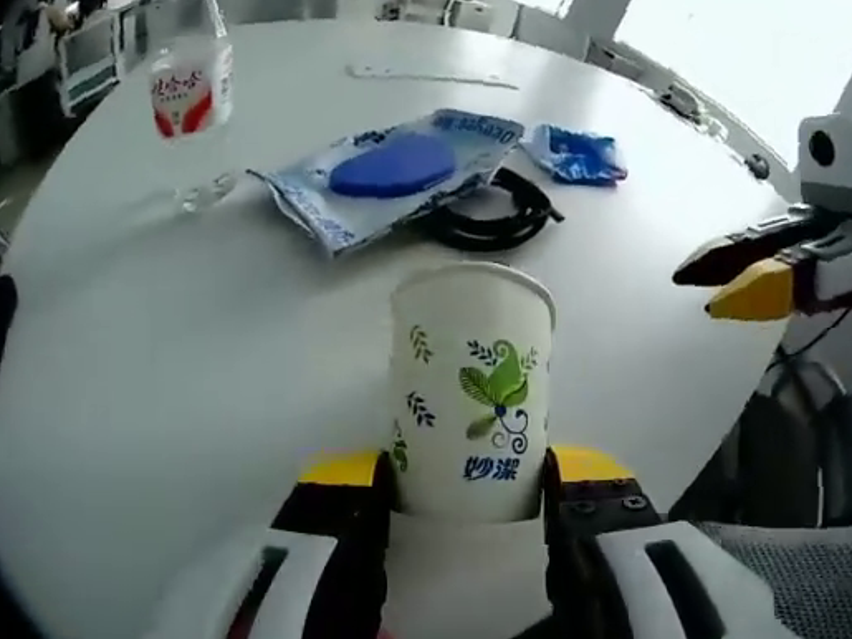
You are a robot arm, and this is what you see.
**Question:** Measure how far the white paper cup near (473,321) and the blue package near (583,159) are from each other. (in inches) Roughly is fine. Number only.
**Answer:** 13

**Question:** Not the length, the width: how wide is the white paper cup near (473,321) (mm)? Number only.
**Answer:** 50

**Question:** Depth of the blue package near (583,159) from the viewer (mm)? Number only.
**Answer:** 367

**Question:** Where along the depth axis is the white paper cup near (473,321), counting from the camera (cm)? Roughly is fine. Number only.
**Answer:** 10

